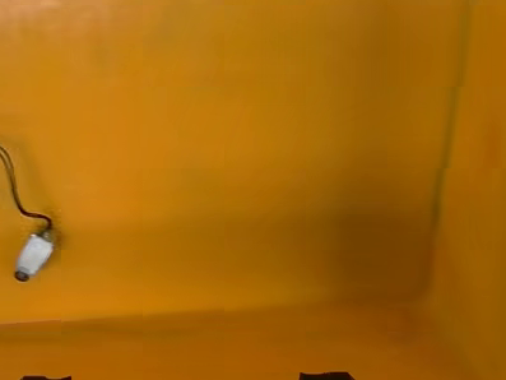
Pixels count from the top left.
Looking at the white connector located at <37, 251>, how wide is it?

About 1.2 centimetres

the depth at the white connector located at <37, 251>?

About 23.3 centimetres

